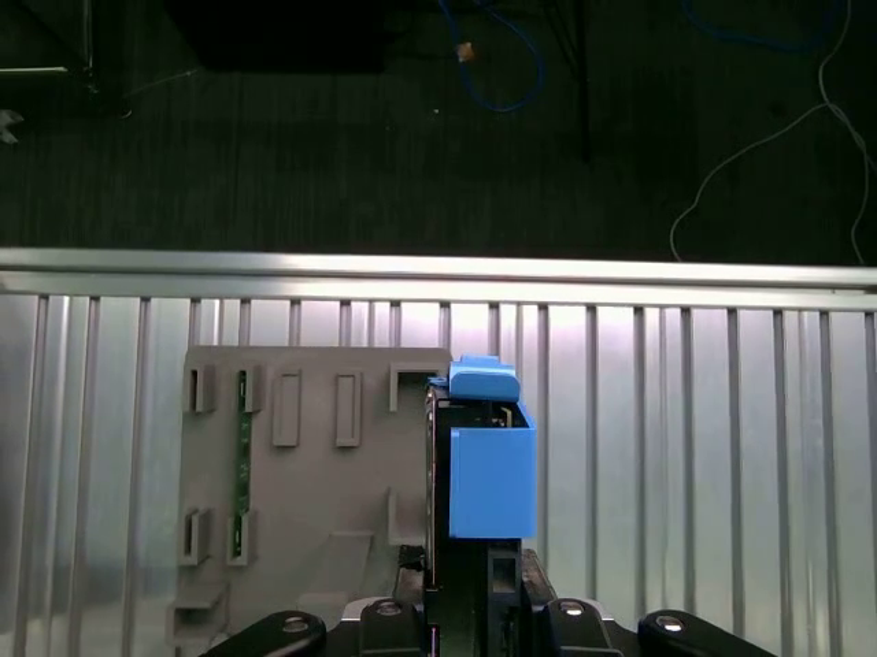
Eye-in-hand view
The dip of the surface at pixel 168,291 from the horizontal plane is 0 degrees.
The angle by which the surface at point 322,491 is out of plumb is 89 degrees.
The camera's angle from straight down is 5 degrees.
